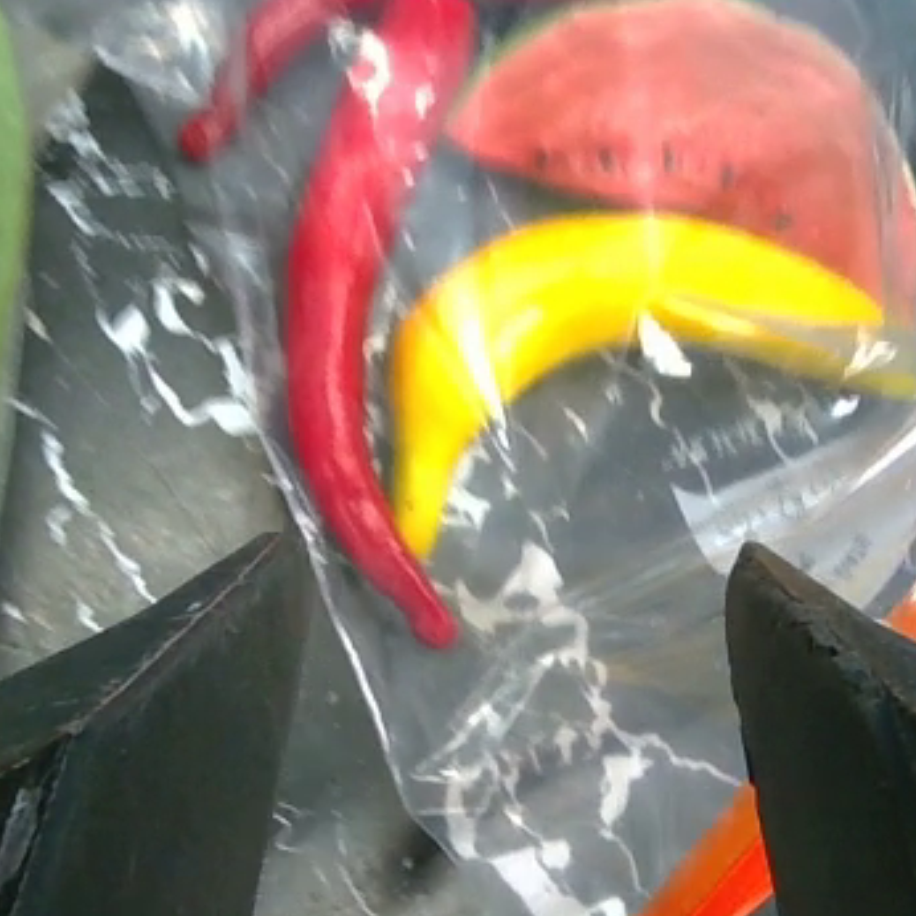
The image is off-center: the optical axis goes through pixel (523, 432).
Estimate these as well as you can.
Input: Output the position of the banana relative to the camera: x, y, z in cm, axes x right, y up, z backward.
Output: [0.8, 3.3, -24.2]
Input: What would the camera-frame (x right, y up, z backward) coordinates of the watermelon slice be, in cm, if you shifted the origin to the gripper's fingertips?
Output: [4.4, 10.8, -12.5]
